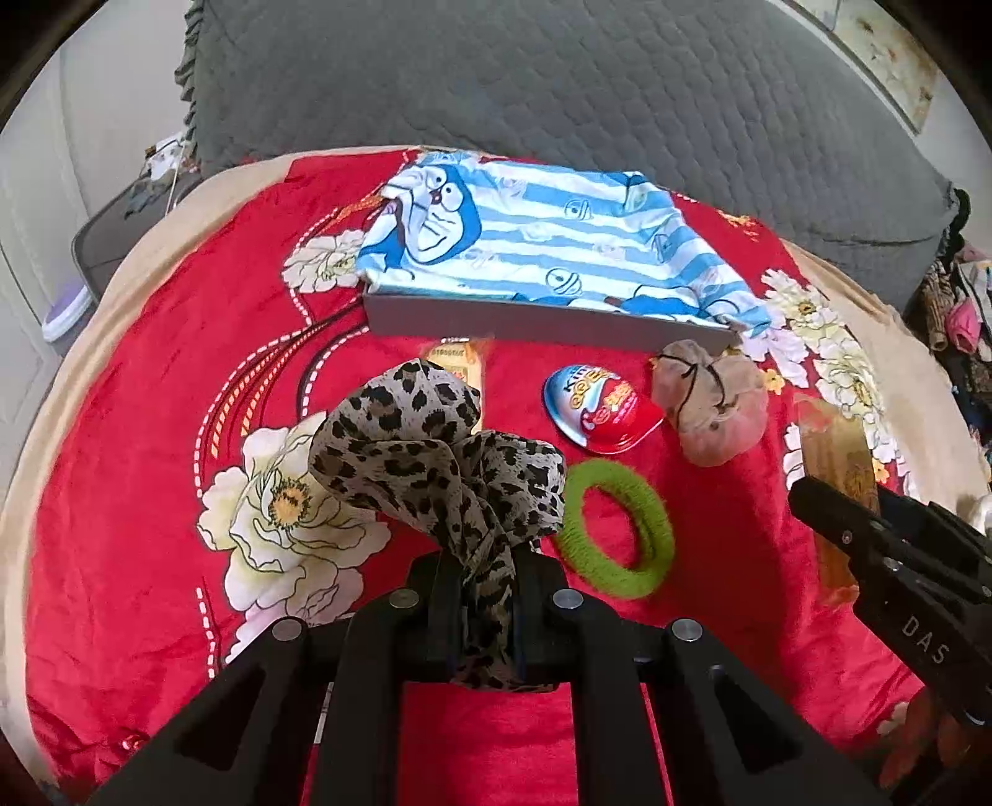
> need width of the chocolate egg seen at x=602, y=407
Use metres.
About 0.068 metres
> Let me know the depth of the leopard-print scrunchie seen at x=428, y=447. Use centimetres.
About 10.5 centimetres
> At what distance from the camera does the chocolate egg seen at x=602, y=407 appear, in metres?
About 0.219 metres
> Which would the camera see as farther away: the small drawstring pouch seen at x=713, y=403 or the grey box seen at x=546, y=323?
The grey box
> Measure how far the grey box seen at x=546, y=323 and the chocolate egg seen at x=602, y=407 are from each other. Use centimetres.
About 8.0 centimetres
